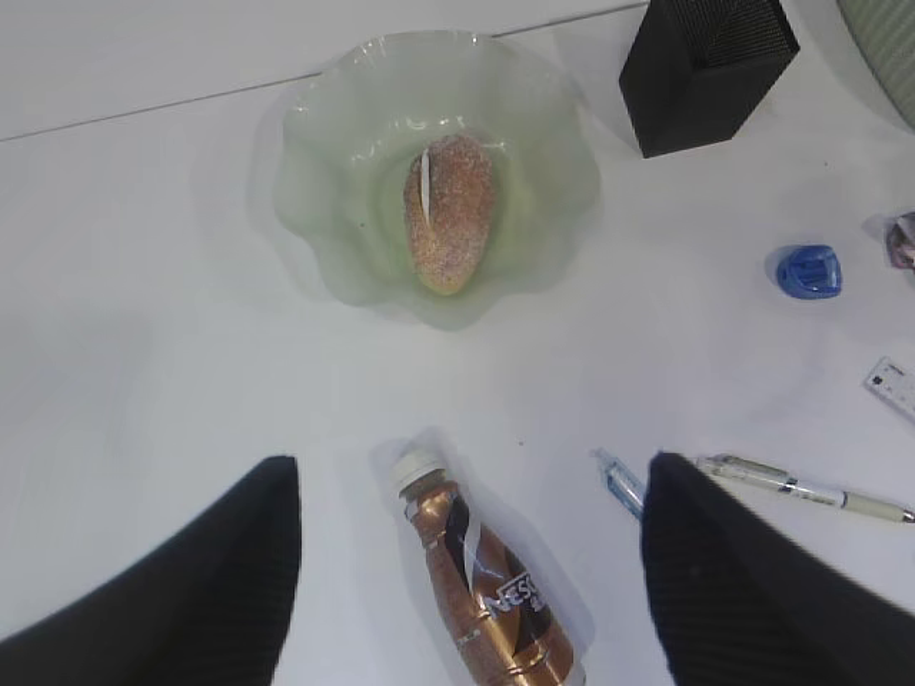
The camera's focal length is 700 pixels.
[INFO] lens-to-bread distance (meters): 0.45
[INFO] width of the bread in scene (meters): 0.06
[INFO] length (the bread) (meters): 0.11
